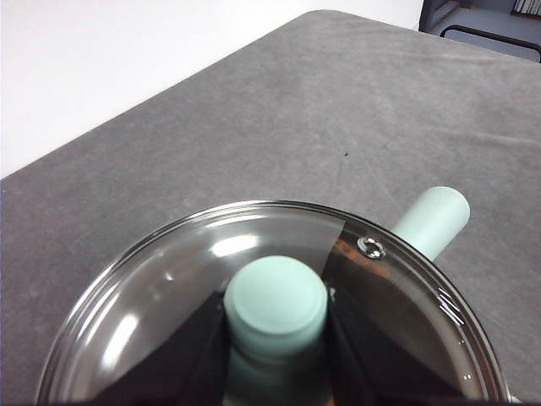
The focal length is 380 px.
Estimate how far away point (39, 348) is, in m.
0.297
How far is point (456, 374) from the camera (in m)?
0.151
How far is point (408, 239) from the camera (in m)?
0.218
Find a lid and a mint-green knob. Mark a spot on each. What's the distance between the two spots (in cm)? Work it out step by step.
Lid: pixel (153, 288), depth ≈ 17.3 cm
Mint-green knob: pixel (275, 302), depth ≈ 11.0 cm
Difference across the image ≈ 5.6 cm
Depth difference = 17.3 − 11.0 = 6.3 cm
Straight-line distance = √(difference across the image² + depth difference²) = √(5.6² + 6.3²) = 8.4 cm
